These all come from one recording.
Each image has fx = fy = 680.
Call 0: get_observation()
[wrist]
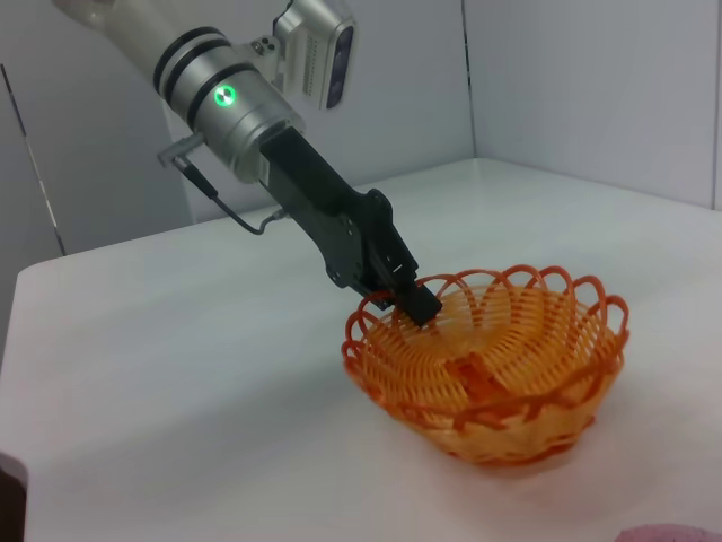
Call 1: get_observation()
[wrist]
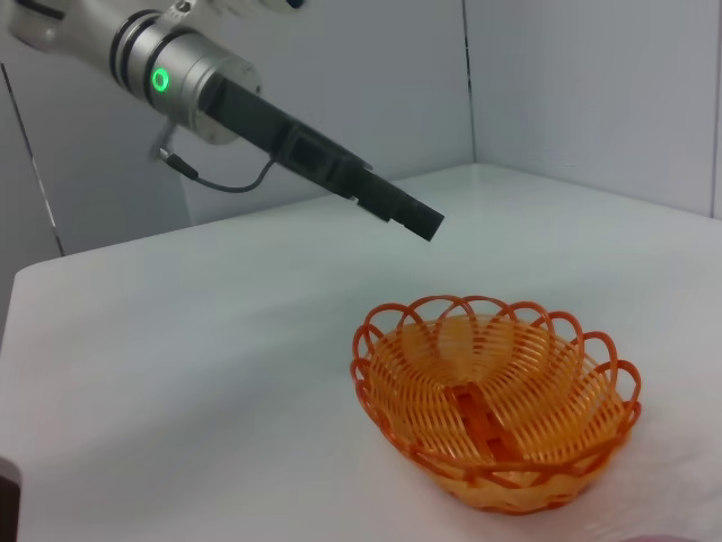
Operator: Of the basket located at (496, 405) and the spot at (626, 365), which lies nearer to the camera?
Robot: The spot at (626, 365)
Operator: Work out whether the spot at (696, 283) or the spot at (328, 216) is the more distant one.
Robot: The spot at (328, 216)
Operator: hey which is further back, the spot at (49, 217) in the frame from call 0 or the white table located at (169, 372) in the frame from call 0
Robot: The spot at (49, 217) in the frame from call 0
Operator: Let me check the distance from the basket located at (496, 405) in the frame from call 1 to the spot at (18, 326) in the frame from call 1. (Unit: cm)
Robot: Approx. 43.9 cm
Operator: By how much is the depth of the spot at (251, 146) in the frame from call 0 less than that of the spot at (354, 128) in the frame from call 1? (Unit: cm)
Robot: 51.1 cm
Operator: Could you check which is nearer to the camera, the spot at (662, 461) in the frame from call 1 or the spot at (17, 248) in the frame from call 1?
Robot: The spot at (662, 461) in the frame from call 1
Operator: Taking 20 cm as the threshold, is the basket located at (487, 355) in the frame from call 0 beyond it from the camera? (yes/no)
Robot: Yes
